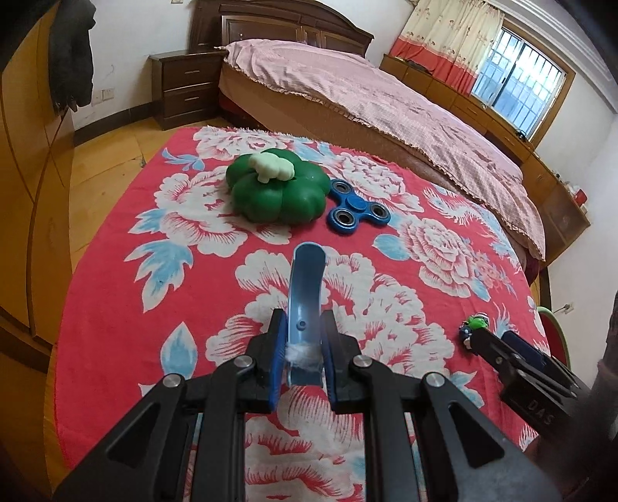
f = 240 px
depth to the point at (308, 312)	11.6 centimeters.
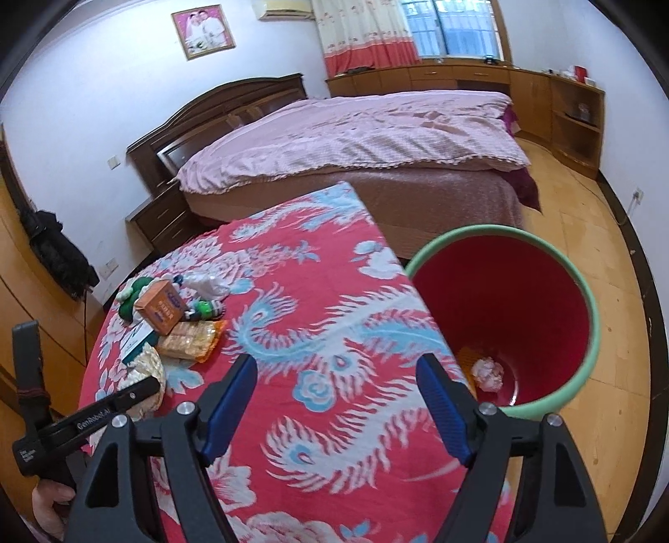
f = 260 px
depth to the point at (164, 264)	43.7 centimeters.
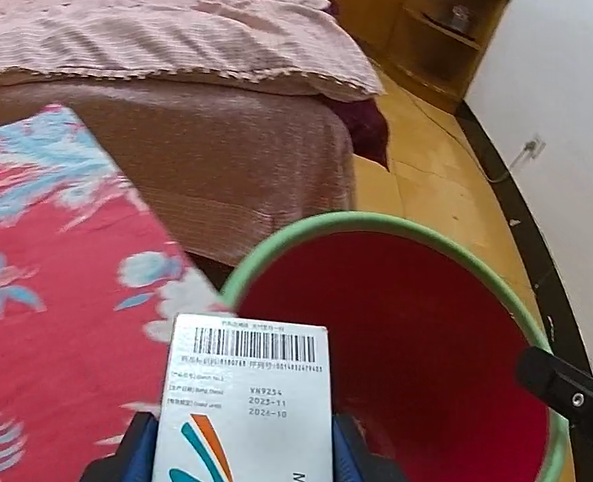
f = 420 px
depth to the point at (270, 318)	29.4 centimeters.
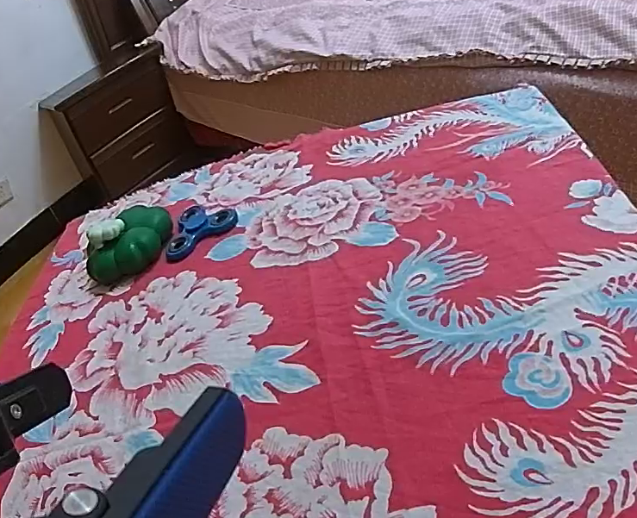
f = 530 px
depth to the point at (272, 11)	146.0 centimeters.
